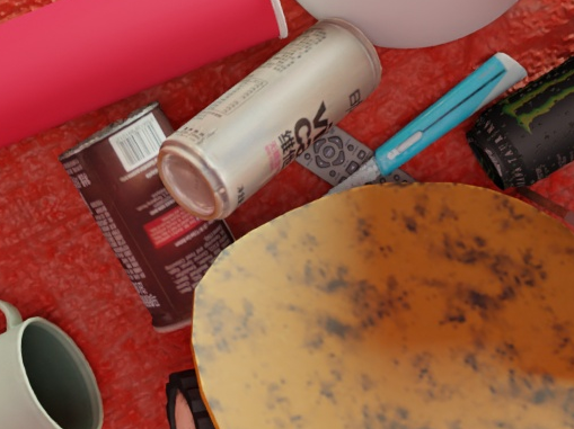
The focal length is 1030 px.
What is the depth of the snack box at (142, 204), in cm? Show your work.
Opposite edges: (84, 139), (188, 323)
True size: about 12.5 cm
Size in pixels = sqrt((188 - 84)^2 + (323 - 139)^2) = 211 px
Depth = focal length * true size / size in pixels = 1030 * 12.5 / 211 = 61.0 cm
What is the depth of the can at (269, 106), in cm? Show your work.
Opposite edges: (172, 197), (363, 35)
True size: about 14.1 cm
Size in pixels = sqrt((363 - 172)^2 + (197 - 35)^2) = 250 px
Depth = focal length * true size / size in pixels = 1030 * 14.1 / 250 = 58.1 cm
